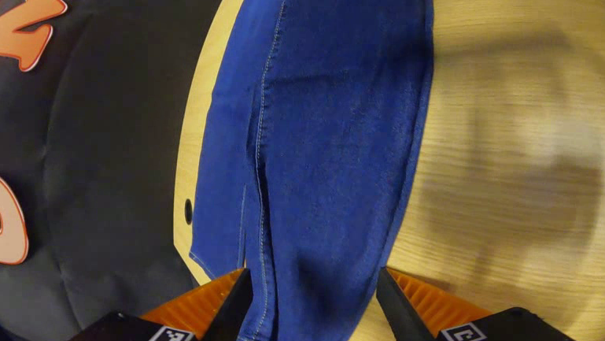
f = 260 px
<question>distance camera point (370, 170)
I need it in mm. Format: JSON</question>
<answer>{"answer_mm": 159}</answer>
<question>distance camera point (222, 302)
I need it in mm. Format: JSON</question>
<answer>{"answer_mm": 102}</answer>
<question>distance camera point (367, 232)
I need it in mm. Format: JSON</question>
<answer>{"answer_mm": 156}</answer>
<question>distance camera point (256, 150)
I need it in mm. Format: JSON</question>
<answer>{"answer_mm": 251}</answer>
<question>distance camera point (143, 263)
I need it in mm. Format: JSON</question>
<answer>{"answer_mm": 507}</answer>
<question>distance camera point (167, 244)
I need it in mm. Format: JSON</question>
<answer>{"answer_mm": 573}</answer>
